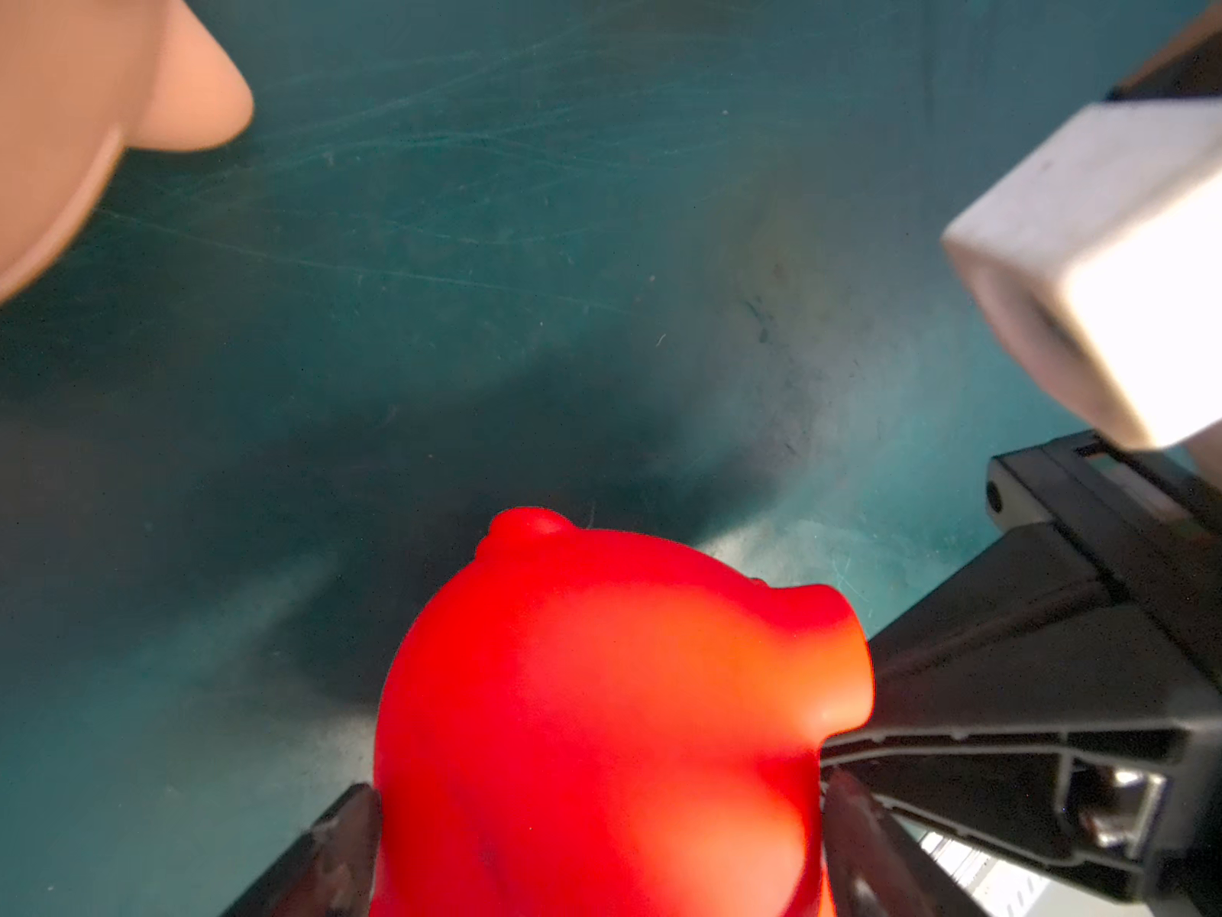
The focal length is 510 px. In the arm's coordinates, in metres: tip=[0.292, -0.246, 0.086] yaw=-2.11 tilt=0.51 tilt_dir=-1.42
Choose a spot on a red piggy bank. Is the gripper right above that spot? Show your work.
Red piggy bank: at (619, 695)
Where the gripper would land: (600, 766)
Offset right in the picture: about 0.001 m
Offset up in the picture: about 0.016 m
Picture right, in the arm's axes = (cos(yaw), sin(yaw)) = (cos(-2.11), sin(-2.11)) = (-0.513, -0.858)
Picture up, in the arm's axes = (-sin(yaw), cos(yaw)) = (0.858, -0.513)
Move = offset right * picture right + offset up * picture up = 0.001 * (-0.513, -0.858) + 0.016 * (0.858, -0.513) = (0.013, -0.009) m
New position = tip + move = (0.292, -0.246) + (0.013, -0.009) = (0.305, -0.255) m
Length of the move = sqrt(0.013^2 + (-0.009)^2) = 0.016 m
Lined up (within 0.02 m)? 0.016 < 0.02, so yes
